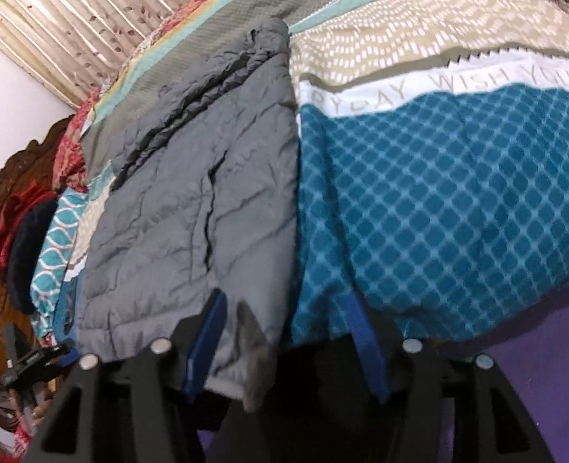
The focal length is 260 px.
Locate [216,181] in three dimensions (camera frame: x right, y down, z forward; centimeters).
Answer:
(-6.4, -4.7, 23.6)

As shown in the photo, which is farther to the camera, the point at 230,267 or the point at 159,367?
the point at 230,267

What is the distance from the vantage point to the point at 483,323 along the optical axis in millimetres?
96

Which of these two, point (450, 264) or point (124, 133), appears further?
point (124, 133)

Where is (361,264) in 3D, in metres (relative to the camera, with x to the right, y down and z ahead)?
(0.042, 0.018, 0.139)

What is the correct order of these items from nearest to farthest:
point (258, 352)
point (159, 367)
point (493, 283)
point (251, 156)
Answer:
point (159, 367)
point (493, 283)
point (258, 352)
point (251, 156)

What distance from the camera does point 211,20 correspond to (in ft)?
1.699

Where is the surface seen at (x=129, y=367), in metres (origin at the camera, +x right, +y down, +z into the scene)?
(-0.051, 0.044, 0.065)

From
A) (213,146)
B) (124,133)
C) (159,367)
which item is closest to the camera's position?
(159,367)

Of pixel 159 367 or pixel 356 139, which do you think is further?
pixel 356 139

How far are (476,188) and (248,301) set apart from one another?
0.457ft

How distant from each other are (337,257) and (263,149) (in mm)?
118

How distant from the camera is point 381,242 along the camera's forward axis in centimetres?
13.3

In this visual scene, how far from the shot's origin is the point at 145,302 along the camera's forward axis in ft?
0.688

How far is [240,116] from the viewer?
10.66 inches

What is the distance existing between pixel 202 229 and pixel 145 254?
0.310 feet

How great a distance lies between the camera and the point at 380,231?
0.136 metres

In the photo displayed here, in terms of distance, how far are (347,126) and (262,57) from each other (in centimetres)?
22.1

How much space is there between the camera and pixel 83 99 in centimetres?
118.5

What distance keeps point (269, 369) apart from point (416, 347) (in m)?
0.080

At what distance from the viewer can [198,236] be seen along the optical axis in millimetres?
207

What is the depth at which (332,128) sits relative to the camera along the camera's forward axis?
7.29 inches

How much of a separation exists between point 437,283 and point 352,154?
0.099 m
